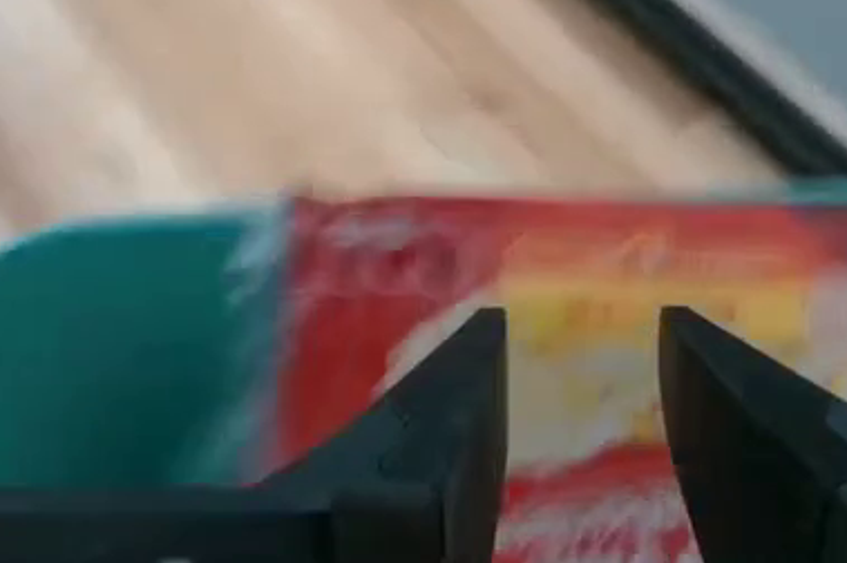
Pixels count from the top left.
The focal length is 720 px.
depth from camera for the flat red popcorn packet seen at (x=584, y=351)
Give it in mm. 139 millimetres
Up or down, and how much, to bring the fingers in line with the flat red popcorn packet seen at (x=584, y=351) in the wrist camera picture (mm)? down: 19 millimetres
